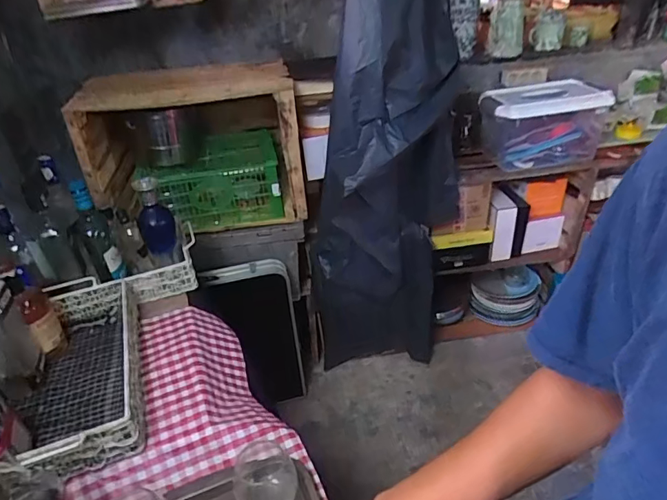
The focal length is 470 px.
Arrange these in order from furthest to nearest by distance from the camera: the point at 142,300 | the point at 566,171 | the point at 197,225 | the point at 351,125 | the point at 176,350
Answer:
1. the point at 566,171
2. the point at 197,225
3. the point at 351,125
4. the point at 142,300
5. the point at 176,350

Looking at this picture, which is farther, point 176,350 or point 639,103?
point 639,103

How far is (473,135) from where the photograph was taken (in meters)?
1.597

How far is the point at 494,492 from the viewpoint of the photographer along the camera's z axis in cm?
41.1

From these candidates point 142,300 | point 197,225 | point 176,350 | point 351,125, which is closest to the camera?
point 176,350

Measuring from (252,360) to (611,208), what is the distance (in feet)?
4.699

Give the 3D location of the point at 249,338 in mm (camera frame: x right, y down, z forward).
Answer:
(-280, 296, 1560)

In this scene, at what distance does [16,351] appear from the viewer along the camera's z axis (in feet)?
2.642

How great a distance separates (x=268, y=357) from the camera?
162.6cm

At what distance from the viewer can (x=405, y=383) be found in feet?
5.584

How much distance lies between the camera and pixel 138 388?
0.823 m

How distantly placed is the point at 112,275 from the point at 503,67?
1.356m

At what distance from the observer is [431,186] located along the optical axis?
1427 millimetres

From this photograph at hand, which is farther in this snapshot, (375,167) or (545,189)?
(545,189)

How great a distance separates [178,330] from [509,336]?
133.9 cm

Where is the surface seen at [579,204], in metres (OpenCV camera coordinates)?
(0.821, -0.153, 1.557)

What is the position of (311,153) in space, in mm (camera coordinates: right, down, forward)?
(-64, -274, 1329)

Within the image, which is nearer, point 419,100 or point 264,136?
point 419,100

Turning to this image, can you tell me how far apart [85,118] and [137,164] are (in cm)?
26.7

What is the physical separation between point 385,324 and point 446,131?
730mm

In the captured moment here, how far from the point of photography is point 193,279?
1.061 meters

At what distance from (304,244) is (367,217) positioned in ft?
0.735

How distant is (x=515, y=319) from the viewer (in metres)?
1.845
